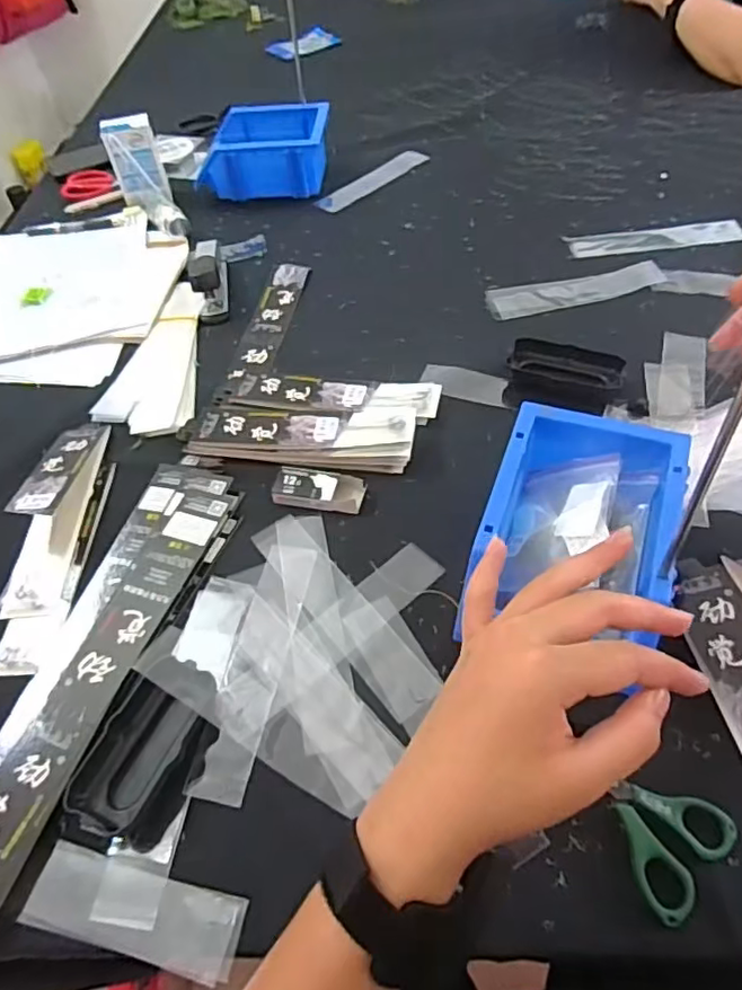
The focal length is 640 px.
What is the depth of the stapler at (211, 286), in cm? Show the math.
Edge pixels: (204, 241), (212, 323)
True span: about 9.7 cm
Apparent span = sqrt((212 - 204)^2 + (323 - 241)^2) = 82 px
Depth = focal length * true span / apparent span = 640 * 9.7 / 82 = 75.7 cm
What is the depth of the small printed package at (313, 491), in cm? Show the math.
Edge pixels: (272, 484), (364, 499)
True span: about 8.2 cm
Apparent span = sqrt((364 - 272)^2 + (499 - 484)^2) = 93 px
Depth = focal length * true span / apparent span = 640 * 8.2 / 93 = 56.4 cm
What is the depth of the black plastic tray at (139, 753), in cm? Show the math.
Edge pixels: (178, 699), (91, 849)
True span: about 11.5 cm
Apparent span = sqrt((178 - 91)^2 + (849 - 699)^2) = 173 px
Depth = focal length * true span / apparent span = 640 * 11.5 / 173 = 42.5 cm
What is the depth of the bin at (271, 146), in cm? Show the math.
Edge pixels: (202, 166), (326, 166)
True span: about 17.6 cm
Apparent span = 326 - 202 = 124 px
Depth = focal length * true span / apparent span = 640 * 17.6 / 124 = 90.8 cm
